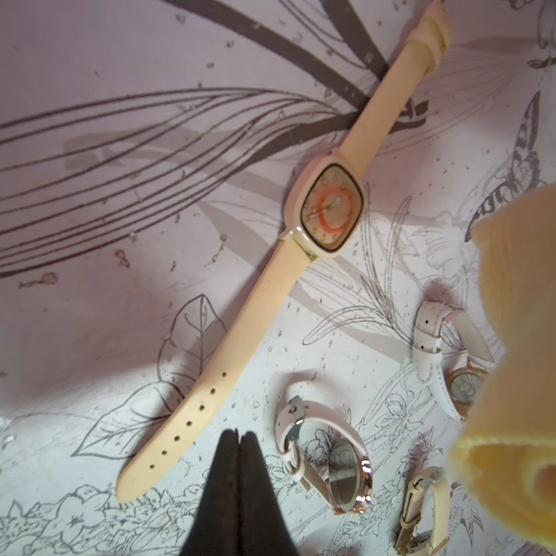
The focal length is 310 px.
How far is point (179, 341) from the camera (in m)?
0.114
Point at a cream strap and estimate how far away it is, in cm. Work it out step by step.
Location: (194, 413)
Edges: (128, 501), (302, 249)
Size in pixels = √((302 - 128)² + (501 - 249)²) = 306 px
Actual size ≈ 11.2 cm
Distance = focal length · actual size / size in pixels = 310 · 11.2 / 306 = 11.3 cm
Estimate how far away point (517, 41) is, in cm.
16.4
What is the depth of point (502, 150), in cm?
18.1
